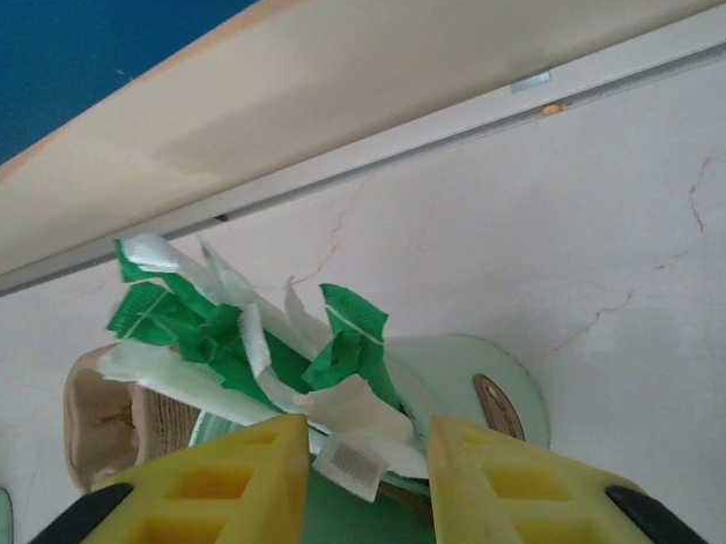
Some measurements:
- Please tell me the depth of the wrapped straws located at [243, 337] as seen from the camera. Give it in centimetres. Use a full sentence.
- Looking through the camera, the wrapped straws located at [243, 337] is about 8.7 centimetres away.
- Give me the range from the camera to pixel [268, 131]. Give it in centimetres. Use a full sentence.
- The estimated depth of pixel [268, 131] from the camera is 34.2 centimetres.
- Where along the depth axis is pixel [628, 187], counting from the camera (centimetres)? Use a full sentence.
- From the viewpoint of this photo, pixel [628, 187] is 24.3 centimetres away.
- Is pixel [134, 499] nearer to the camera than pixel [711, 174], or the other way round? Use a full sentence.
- Measured from the camera, the closer of pixel [711, 174] and pixel [134, 499] is pixel [134, 499].
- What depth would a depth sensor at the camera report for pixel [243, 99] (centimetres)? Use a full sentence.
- Looking through the camera, pixel [243, 99] is about 30.0 centimetres away.
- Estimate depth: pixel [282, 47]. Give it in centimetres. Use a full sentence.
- From the lens, pixel [282, 47] is about 25.5 centimetres away.
